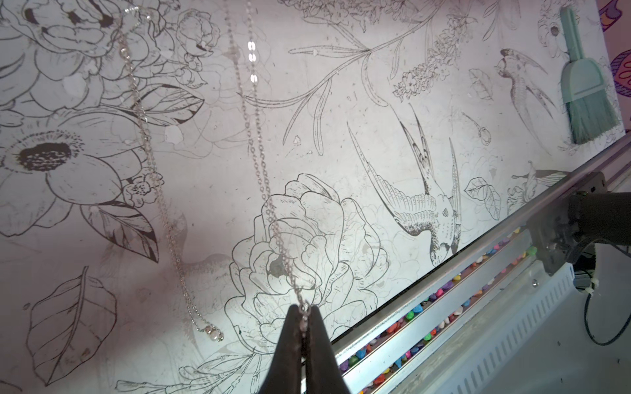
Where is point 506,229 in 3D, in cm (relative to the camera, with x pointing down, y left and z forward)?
(4.2, -24.4, 26.7)

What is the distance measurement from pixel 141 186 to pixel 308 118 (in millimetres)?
128

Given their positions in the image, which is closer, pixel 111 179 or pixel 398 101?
pixel 111 179

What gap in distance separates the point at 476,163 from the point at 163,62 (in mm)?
316

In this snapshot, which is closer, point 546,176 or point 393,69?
point 393,69

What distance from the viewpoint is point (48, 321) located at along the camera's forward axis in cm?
12.4

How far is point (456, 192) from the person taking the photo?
0.795 ft

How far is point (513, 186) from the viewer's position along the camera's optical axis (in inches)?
10.94

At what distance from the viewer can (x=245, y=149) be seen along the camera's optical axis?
0.545 ft

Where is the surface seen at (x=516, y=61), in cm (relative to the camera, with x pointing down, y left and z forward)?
(-16.4, -28.2, 29.5)

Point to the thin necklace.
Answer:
(263, 171)

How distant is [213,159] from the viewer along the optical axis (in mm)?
158

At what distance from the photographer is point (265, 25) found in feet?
0.579

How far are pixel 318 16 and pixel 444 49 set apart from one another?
0.155 metres

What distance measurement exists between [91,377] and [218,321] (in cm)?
7.1

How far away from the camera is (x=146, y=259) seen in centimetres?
14.1

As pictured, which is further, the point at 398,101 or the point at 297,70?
the point at 398,101

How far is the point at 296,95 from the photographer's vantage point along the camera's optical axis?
182 mm
